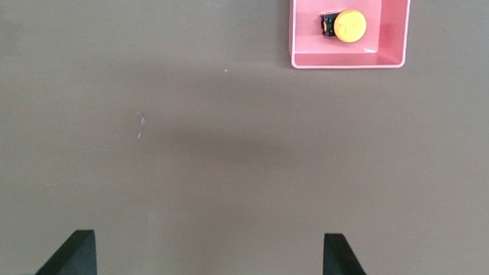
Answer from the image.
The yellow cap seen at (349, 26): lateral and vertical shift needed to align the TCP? Right 14.7cm and up 11.3cm.
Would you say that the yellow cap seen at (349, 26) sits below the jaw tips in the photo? No.
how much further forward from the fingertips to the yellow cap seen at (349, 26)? 31.7cm.
